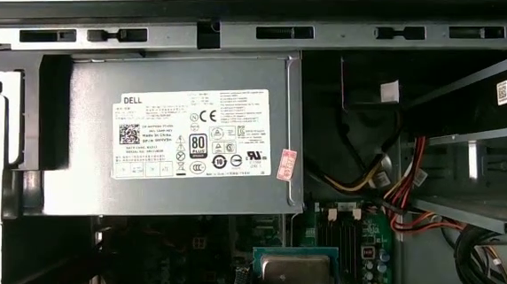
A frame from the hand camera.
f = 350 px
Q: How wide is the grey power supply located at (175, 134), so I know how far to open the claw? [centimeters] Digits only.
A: 7.8
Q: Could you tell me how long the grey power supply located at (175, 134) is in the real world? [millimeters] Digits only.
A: 114
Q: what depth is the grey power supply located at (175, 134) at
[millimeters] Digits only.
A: 172
